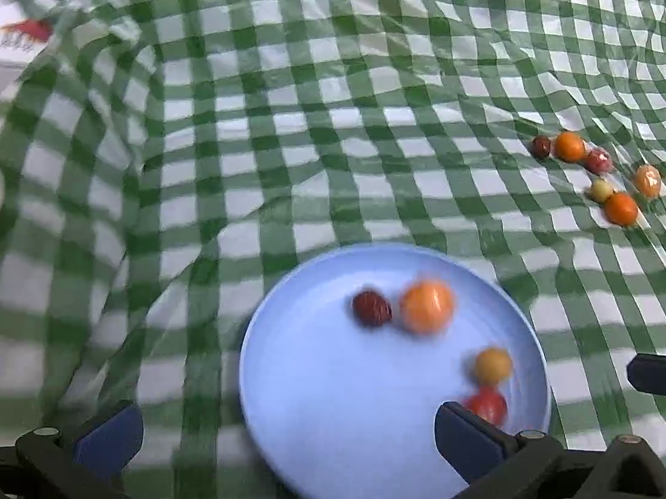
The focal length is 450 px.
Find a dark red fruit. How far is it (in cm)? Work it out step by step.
Location: (372, 307)
Endpoints: (366, 289), (376, 327)
Size in pixels = sqrt((376 - 366)**2 + (327 - 289)**2) = 39 px
Actual size ~ 2.7 cm
Depth = focal length * actual size / size in pixels = 450 * 2.7 / 39 = 31.2 cm
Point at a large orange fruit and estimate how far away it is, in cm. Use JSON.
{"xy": [428, 305], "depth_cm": 28.8}
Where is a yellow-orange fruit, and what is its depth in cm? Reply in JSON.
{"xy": [493, 365], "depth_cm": 26.7}
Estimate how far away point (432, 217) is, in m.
0.38
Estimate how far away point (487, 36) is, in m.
0.48
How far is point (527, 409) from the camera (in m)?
0.25
